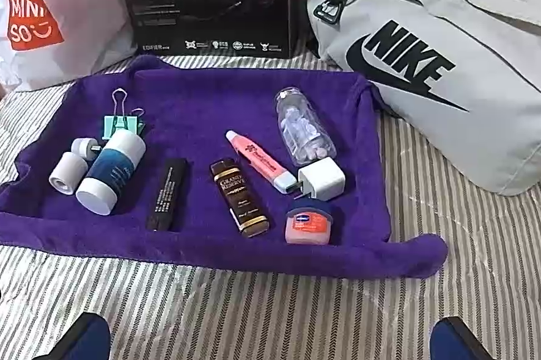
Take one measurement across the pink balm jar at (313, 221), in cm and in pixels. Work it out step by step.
Physical size ≈ 3.4 cm
Opposite edges: (286, 220), (333, 223)
Size in the image = √((333 - 286)² + (223 - 220)²) = 47 px
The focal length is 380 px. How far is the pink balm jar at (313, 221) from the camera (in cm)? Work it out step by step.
Distance = focal length · physical size / size in the image = 380 · 3.4 / 47 = 27.5 cm
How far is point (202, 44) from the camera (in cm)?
44.5
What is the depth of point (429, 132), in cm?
32.6
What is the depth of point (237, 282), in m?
0.274
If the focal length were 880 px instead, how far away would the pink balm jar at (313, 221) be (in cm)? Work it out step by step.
Distance = focal length · physical size / size in the image = 880 · 3.4 / 47 = 63.7 cm
